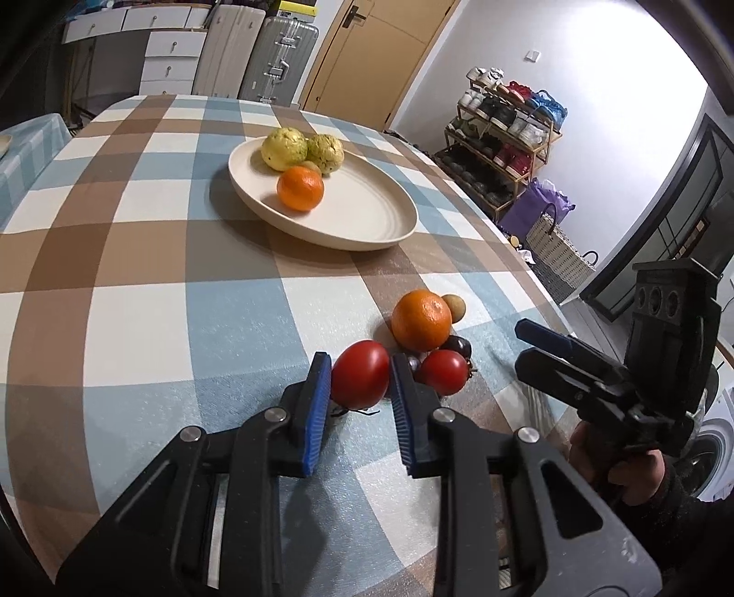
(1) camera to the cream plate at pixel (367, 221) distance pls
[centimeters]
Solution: About 28.1 centimeters from the camera.
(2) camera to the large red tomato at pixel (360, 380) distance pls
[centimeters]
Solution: About 12.3 centimeters from the camera.
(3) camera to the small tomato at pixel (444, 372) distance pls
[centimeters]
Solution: About 16.0 centimeters from the camera.
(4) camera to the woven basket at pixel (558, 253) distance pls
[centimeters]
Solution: About 95.4 centimeters from the camera.
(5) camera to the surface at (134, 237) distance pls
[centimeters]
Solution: About 15.3 centimeters from the camera.
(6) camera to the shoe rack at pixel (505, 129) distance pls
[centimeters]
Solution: About 132.4 centimeters from the camera.
